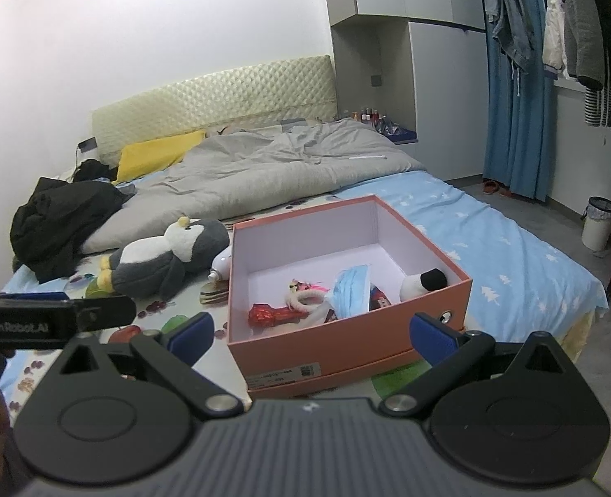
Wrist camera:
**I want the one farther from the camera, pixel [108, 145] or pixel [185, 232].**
pixel [108, 145]

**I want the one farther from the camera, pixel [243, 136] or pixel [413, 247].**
pixel [243, 136]

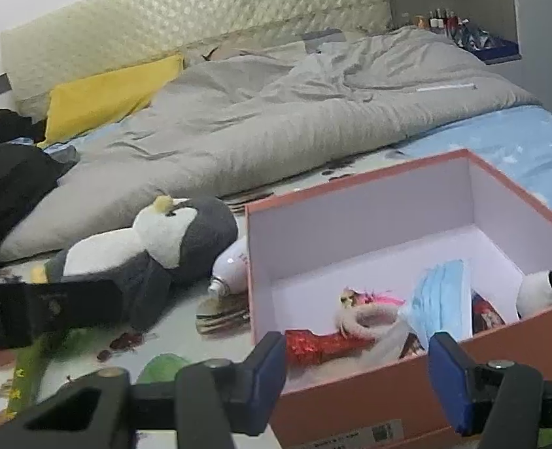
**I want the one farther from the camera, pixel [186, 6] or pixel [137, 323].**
pixel [186, 6]

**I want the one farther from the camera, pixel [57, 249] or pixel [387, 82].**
pixel [387, 82]

